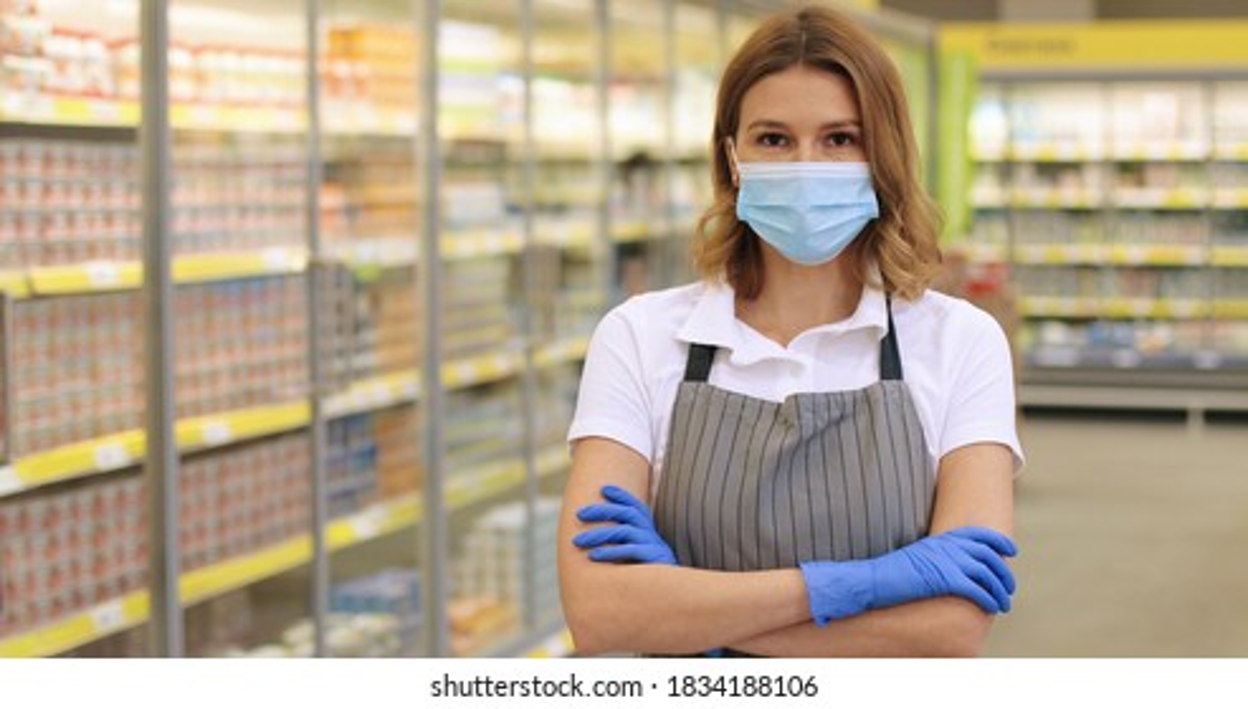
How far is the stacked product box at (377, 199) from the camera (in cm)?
474.6
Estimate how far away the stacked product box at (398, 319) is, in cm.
489.5
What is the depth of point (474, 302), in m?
5.40
